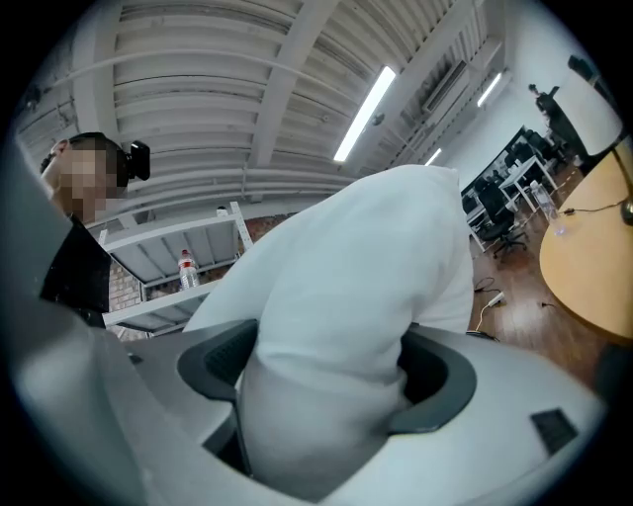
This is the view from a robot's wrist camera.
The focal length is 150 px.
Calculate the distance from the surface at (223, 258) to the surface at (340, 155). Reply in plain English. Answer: Going straight from the surface at (223, 258) to the surface at (340, 155) covers 69.8 inches.
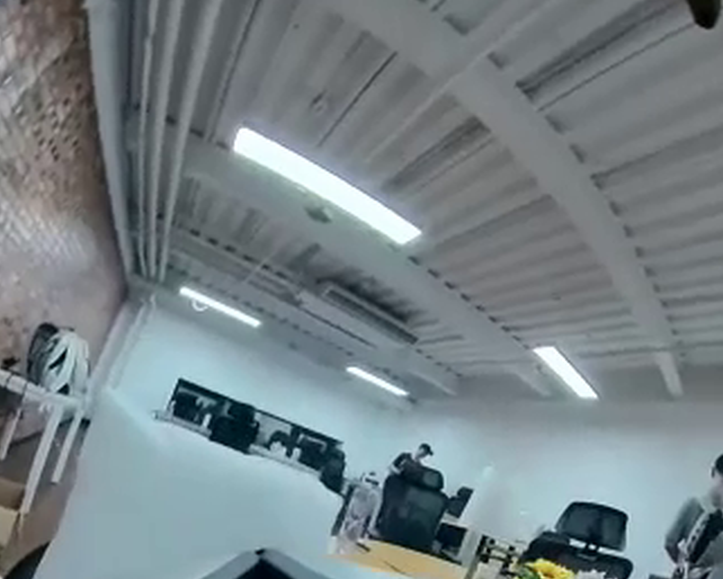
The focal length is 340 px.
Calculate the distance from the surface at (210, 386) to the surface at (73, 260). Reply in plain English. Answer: Going straight from the surface at (210, 386) to the surface at (73, 260) covers 89.5 inches.
